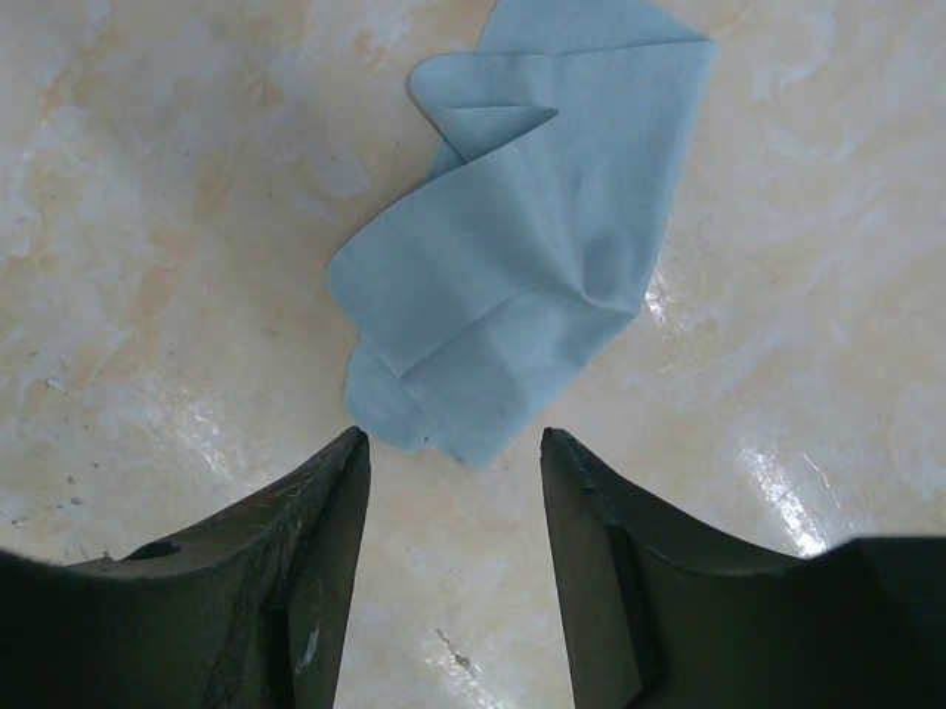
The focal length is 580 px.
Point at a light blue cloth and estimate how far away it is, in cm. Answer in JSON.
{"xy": [488, 284], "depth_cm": 16.0}
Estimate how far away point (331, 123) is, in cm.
14.8
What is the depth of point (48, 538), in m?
0.184
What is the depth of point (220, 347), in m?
0.166
